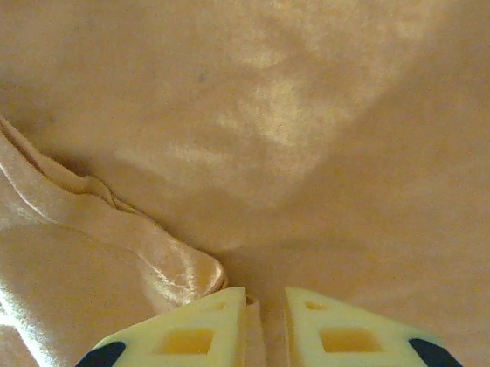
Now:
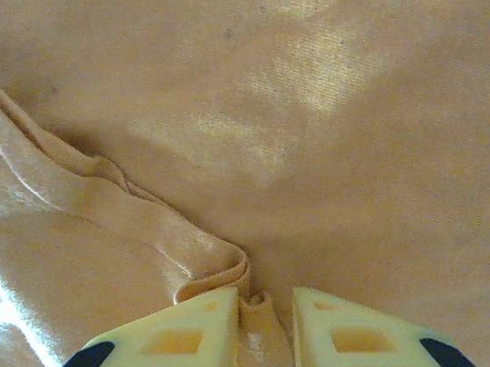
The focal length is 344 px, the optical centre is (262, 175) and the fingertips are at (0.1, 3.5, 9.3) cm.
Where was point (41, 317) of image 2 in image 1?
[35, 316]
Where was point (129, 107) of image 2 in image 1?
[116, 136]
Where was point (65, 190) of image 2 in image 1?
[60, 206]
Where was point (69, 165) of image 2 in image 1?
[64, 184]
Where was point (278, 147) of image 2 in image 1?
[242, 171]
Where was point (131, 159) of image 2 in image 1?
[117, 179]
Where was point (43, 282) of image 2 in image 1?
[38, 285]
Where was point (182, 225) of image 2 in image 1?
[160, 234]
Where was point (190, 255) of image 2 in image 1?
[164, 261]
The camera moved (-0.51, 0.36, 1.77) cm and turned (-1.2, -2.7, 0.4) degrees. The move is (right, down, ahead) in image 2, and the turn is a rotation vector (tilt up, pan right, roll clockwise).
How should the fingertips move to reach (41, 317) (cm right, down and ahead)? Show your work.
Same point in image 1: (35, 316)
Lens distortion: small
With the camera's turn undone = (35, 316) rotated by (1.2, 2.7, -0.4) degrees = (60, 305)
Shift in x = 60 - 41 = 19 px
Pixels from centre = 60 - 262 = -202 px
Depth = (focal length · move right - pixels from centre · move ahead) / shift = (344 · (-0.51) - (-202) · 1.77) / 19 = (-175.44 - (-357.54)) / 19 = 182.1 / 19 = 9.6 cm
Right of the camera = (x - centre x) · depth / focal length = (41 - 262) · 9.6 / 344 = -6.2 cm
Down from the camera = (y - centre y) · depth / focal length = (317 - 175) · 9.6 / 344 = 4.0 cm
Offset = (right, down, depth) - fingertips = (-6.2, 4.0, 9.6) - (0.1, 3.5, 9.3) = (-6.3, 0.5, 0.3) cm
Would the fingertips close on that exact spot? no
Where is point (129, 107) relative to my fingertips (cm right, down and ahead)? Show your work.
Same point in image 1: (116, 136)
Lens distortion: small
With the camera's turn undone = (116, 136) rotated by (1.2, 2.7, -0.4) degrees = (134, 130)
Shift in y = 130 - 107 = 23 px
Pixels from centre = 130 - 175 = -45 px
Depth = (focal length · move down - pixels from centre · move ahead) / shift = (344 · 0.36 - (-45) · 1.77) / 23 = (123.84 - (-79.65)) / 23 = 203.49 / 23 = 8.8 cm
Right of the camera = (x - centre x) · depth / focal length = (129 - 262) · 8.8 / 344 = -3.4 cm
Down from the camera = (y - centre y) · depth / focal length = (107 - 175) · 8.8 / 344 = -1.7 cm
Offset = (right, down, depth) - fingertips = (-3.4, -1.7, 8.8) - (0.1, 3.5, 9.3) = (-3.5, -5.2, -0.5) cm
Would the fingertips close on that exact spot? no
